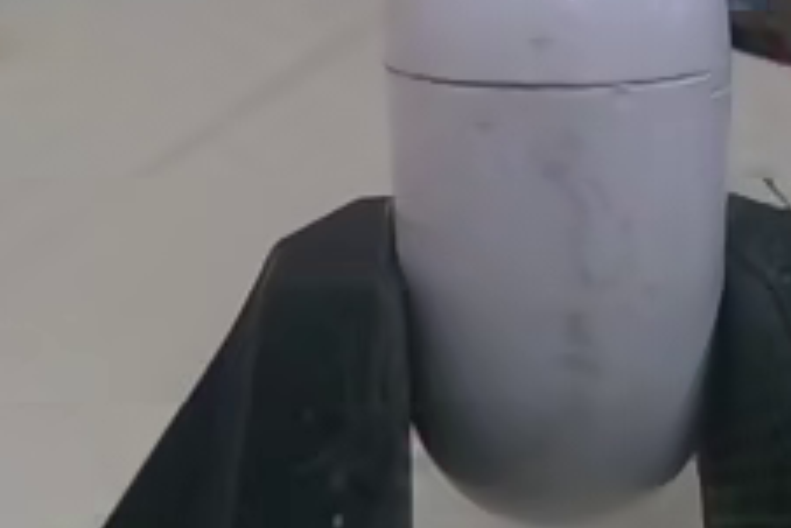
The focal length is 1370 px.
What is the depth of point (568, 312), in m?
0.077
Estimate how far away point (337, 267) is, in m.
0.080
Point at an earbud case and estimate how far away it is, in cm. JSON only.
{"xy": [554, 159], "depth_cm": 7.6}
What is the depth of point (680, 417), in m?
0.080
